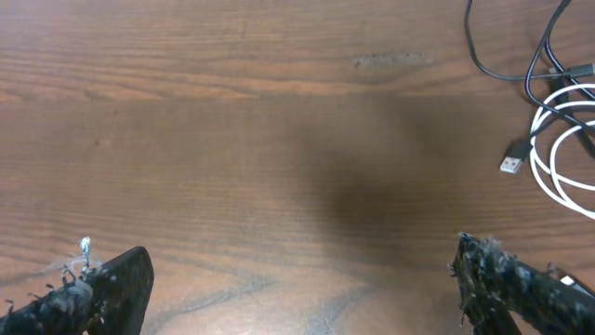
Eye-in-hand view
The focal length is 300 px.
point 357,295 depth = 24.1 cm
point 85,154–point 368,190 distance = 29.2 cm
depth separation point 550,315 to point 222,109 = 25.8 cm
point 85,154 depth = 31.5 cm
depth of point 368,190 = 27.2 cm
